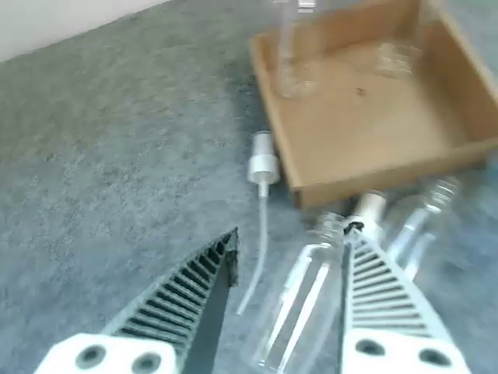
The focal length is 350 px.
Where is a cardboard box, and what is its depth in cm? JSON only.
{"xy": [417, 125], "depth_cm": 28.4}
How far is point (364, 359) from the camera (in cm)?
7.1
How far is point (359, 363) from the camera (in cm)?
7.1
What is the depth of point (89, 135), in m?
0.340
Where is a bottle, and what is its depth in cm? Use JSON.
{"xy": [417, 220], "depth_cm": 25.6}
